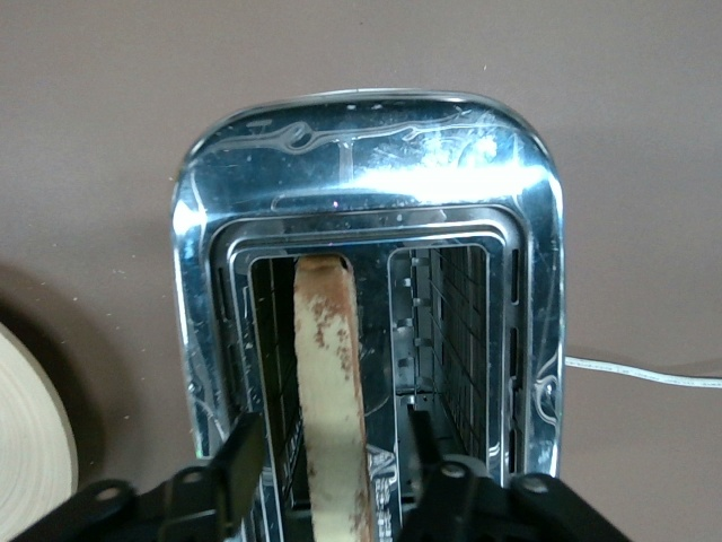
**Question:** How far into the scene is the spot at pixel x=207, y=288, counting from the camera?
a. 159 mm
b. 226 mm
**Answer:** a

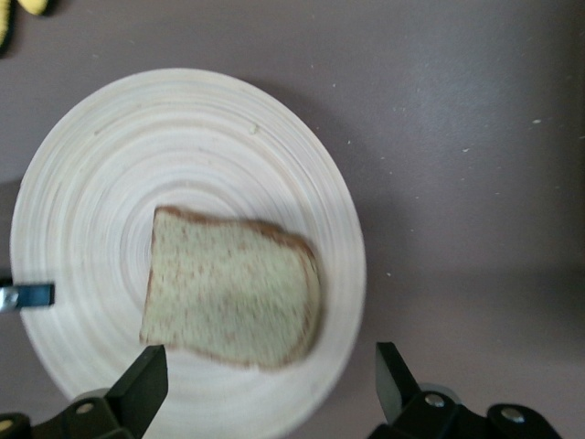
**Question:** How far into the scene is the spot at pixel x=482, y=412, counting from the camera?
a. 453 mm
b. 270 mm
c. 161 mm
d. 96 mm
**Answer:** b

